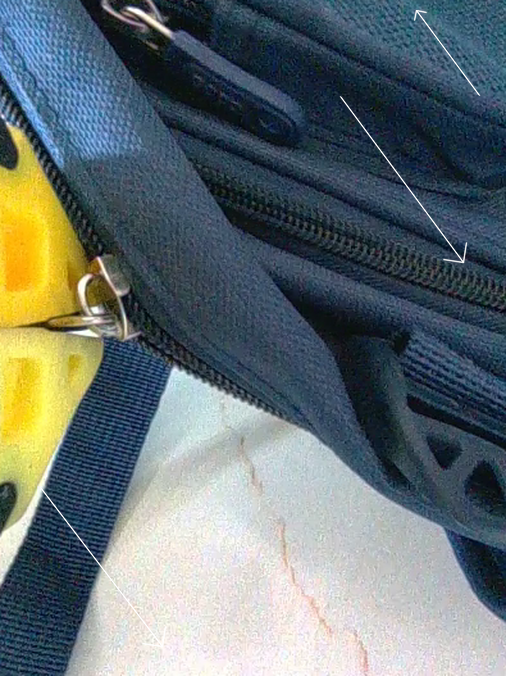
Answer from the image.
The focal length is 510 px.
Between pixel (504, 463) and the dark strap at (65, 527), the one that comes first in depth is pixel (504, 463).
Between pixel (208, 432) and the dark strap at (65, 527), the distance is 0.049 m.
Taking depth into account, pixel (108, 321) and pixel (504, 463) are 0.069 m apart.
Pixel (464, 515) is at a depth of 0.081 m.
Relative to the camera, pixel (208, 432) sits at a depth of 0.161 m.
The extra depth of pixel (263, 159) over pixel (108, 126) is 0.021 m.
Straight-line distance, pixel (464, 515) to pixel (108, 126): 0.081 m.
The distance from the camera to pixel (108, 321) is 0.079 m.
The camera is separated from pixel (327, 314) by 0.091 m.
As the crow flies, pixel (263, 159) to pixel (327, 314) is 0.032 m.
